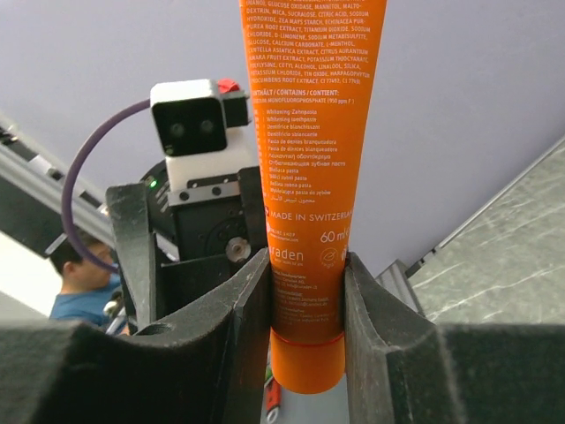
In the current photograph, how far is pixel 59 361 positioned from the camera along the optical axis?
3.5 centimetres

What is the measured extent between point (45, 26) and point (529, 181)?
82.7cm

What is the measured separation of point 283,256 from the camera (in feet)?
0.39

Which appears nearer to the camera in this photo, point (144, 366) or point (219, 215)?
point (144, 366)

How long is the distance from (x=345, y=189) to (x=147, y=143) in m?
0.66

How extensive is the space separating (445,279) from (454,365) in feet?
2.16

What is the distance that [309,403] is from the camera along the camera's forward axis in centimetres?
70.9

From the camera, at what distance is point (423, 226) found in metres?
0.74

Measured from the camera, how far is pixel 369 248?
771 millimetres

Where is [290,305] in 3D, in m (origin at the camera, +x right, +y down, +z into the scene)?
(0.003, 0.030, 0.126)

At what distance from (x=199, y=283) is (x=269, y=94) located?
0.15 meters

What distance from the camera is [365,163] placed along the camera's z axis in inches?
27.20

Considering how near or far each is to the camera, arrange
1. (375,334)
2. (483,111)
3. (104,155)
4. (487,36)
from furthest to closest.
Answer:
1. (104,155)
2. (483,111)
3. (487,36)
4. (375,334)

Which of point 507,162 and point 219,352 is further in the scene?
point 507,162

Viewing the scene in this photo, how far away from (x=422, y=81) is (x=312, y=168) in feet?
2.00

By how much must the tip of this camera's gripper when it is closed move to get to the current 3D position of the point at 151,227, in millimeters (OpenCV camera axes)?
(-82, -10, 70)

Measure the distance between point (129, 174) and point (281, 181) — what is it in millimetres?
685

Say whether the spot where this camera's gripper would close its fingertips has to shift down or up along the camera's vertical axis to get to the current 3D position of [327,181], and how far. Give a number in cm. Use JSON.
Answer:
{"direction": "up", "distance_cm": 2.7}

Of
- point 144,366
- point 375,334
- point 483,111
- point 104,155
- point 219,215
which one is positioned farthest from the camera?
point 104,155

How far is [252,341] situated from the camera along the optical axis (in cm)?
9.6

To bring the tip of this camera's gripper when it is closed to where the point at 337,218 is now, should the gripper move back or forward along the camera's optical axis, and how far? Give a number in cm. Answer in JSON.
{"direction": "back", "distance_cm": 3.6}

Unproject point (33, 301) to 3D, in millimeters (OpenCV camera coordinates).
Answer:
(-1807, 653, 2983)

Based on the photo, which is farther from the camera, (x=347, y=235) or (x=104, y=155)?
(x=104, y=155)

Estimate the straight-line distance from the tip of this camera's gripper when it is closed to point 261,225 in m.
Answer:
0.10

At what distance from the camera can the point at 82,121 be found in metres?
0.70

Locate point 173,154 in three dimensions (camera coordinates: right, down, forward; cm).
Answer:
(-6.9, -3.7, 25.2)

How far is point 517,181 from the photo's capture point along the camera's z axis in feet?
2.09
